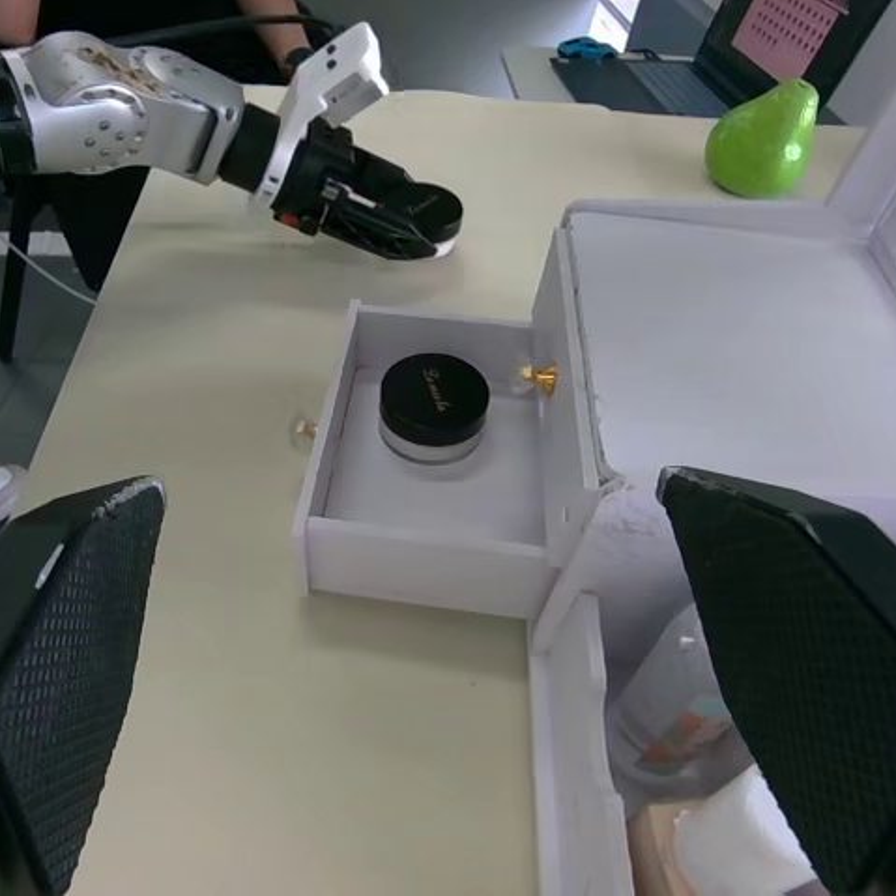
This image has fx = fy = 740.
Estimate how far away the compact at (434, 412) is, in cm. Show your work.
Physical size: about 5.2 cm
Edges: (434, 354), (434, 462)
Apparent size = 462 - 354 = 108 px
Distance from the camera = focal length * physical size / apparent size = 740 * 5.2 / 108 = 35.6 cm
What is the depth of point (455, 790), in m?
0.264
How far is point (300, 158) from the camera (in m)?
0.406
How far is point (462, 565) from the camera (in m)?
0.275
